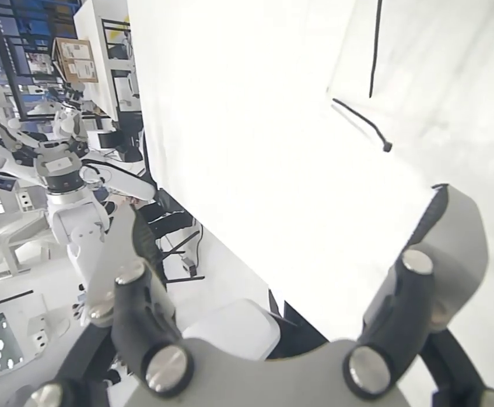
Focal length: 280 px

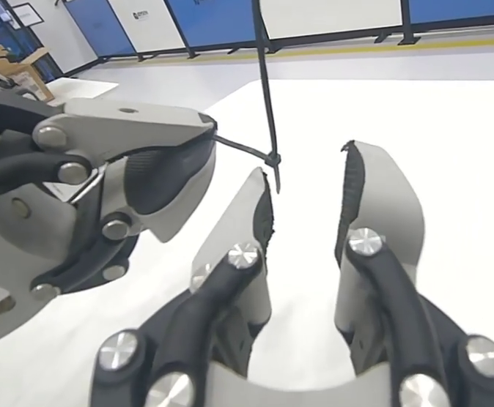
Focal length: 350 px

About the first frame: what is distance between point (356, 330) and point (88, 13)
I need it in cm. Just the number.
191.1
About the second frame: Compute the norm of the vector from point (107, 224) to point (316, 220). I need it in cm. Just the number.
19.8
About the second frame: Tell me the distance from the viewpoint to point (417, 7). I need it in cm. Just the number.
194.7
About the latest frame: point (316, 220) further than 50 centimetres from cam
Nope.
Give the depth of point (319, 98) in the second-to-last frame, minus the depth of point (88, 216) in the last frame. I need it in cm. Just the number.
6.5
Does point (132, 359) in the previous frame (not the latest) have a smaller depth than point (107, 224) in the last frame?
Yep.
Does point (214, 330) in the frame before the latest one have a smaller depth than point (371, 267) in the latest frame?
Nope.
